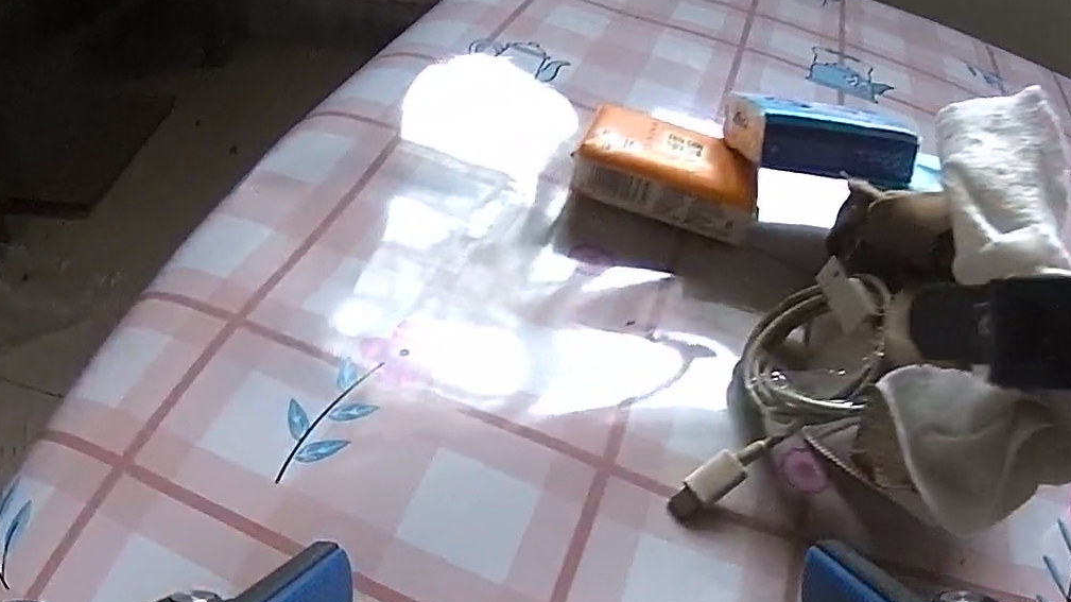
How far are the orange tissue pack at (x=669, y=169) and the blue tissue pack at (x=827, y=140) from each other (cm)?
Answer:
6.4 cm
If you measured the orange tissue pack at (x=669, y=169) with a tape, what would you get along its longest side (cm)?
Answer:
7.3 cm
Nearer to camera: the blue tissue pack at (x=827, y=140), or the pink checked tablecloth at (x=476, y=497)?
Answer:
The pink checked tablecloth
